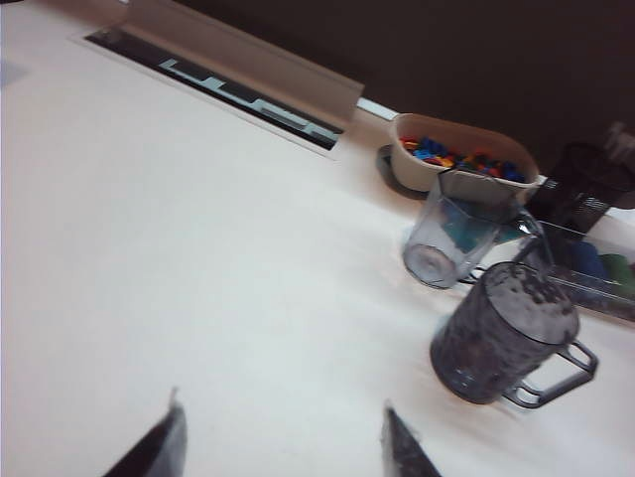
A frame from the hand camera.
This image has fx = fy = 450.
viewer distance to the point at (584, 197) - 538mm
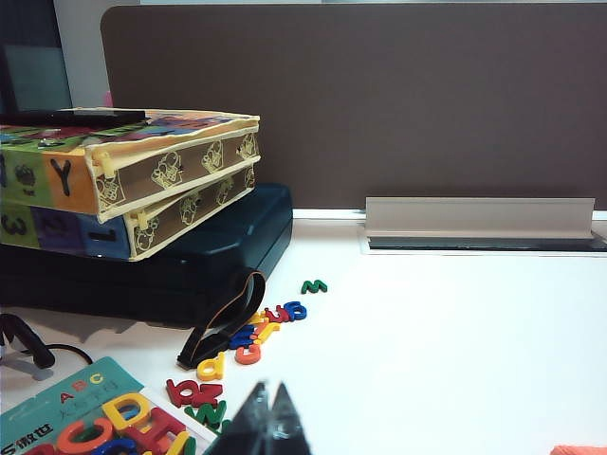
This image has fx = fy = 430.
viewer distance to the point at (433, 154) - 716mm
